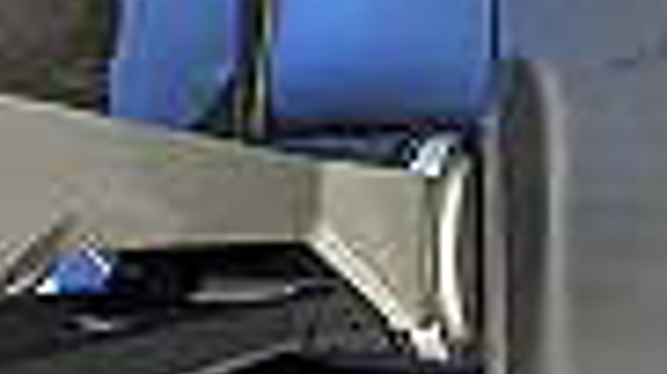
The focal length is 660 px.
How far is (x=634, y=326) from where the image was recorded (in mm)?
337

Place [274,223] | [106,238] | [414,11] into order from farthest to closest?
1. [414,11]
2. [274,223]
3. [106,238]

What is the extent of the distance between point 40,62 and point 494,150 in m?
0.223

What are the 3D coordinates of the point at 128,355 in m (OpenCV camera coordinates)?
(-0.055, 0.046, 0.194)

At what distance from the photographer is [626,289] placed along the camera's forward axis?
339 mm

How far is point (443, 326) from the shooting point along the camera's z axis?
1.098 ft

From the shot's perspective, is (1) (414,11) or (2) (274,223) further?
(1) (414,11)

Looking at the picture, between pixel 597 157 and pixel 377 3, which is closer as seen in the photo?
pixel 597 157

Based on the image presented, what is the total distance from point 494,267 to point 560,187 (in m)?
0.060

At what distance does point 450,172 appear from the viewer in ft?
1.098

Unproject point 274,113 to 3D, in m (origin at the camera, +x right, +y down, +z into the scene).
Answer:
(-0.042, -0.054, 0.499)

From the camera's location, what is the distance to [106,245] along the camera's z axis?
18.7 cm

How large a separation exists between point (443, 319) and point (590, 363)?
9.0cm

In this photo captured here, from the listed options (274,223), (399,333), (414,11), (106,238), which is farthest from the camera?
(414,11)

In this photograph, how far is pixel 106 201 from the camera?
0.181 m

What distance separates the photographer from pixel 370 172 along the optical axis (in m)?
0.291

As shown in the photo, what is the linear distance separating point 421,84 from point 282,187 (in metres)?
0.223

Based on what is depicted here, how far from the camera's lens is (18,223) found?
16.2 centimetres

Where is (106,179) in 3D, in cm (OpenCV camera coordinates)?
(-5.7, -0.2, 18.1)

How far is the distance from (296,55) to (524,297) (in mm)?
247

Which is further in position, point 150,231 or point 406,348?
point 406,348

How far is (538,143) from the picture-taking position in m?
0.367

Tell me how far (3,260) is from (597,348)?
294 mm
